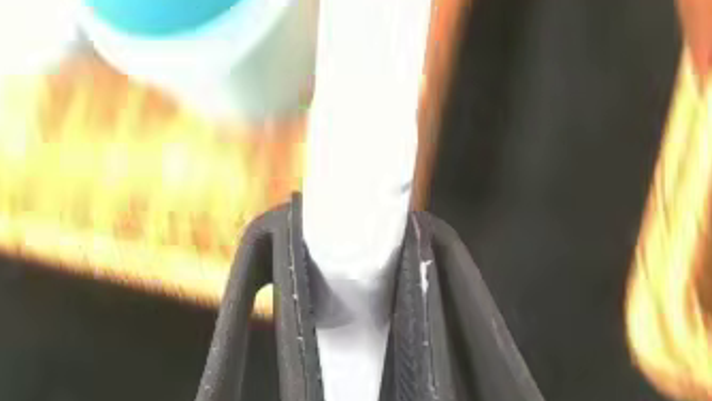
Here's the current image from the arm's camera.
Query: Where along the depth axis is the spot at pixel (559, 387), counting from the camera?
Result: The depth is 268 millimetres.
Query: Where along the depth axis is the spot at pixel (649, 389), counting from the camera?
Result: The depth is 262 millimetres.
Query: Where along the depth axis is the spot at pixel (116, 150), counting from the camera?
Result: The depth is 332 millimetres.
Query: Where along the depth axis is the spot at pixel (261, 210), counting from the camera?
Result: The depth is 308 millimetres.
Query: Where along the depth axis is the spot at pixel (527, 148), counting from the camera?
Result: The depth is 292 millimetres.
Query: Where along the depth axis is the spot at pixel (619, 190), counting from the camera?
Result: The depth is 281 millimetres.
